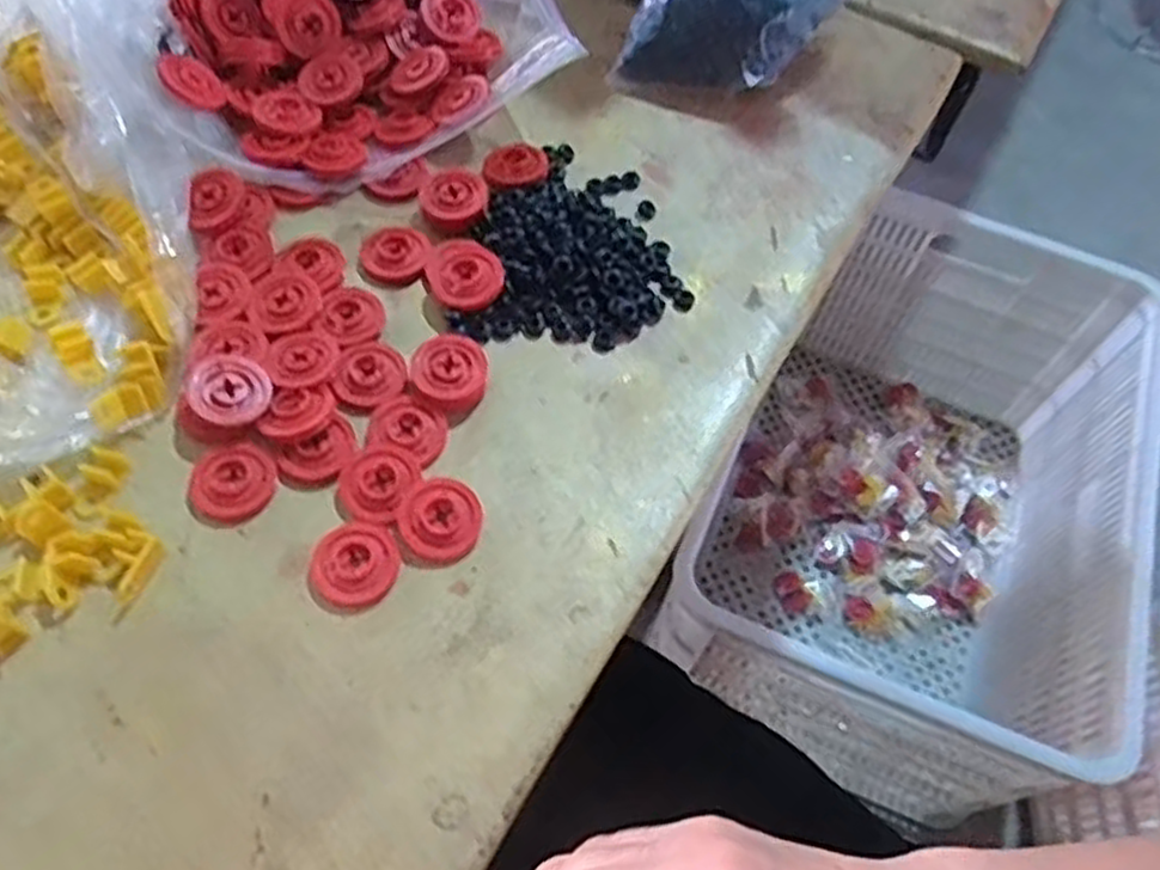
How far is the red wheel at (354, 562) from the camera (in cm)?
34.1
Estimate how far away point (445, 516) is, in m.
0.347
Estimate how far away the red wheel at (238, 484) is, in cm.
35.4
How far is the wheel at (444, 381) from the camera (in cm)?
38.4
